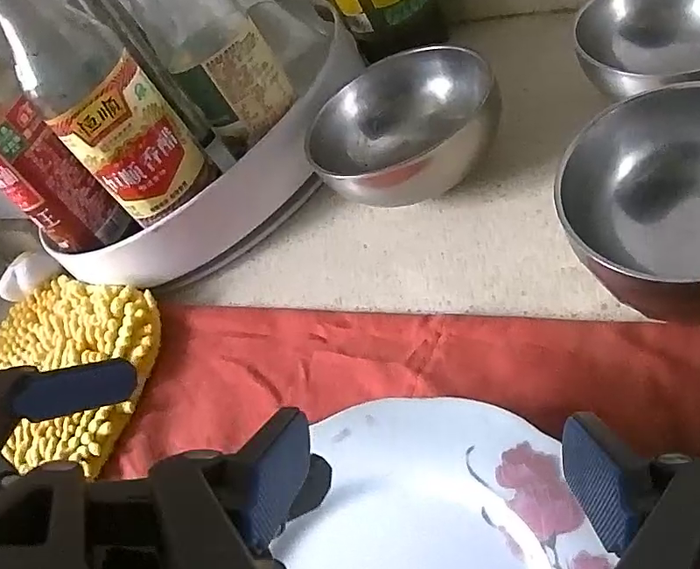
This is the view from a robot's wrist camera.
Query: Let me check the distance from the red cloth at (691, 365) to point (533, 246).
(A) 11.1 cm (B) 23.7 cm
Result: (A) 11.1 cm
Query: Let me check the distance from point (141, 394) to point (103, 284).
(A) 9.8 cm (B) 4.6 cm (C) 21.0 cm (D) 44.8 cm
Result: (A) 9.8 cm
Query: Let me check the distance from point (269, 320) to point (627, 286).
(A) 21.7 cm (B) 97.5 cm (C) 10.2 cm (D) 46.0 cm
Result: (A) 21.7 cm
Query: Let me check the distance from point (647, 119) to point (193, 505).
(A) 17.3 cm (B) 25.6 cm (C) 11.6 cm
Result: (B) 25.6 cm
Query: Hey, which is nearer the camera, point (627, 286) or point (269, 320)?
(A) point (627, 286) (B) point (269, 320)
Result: (A) point (627, 286)
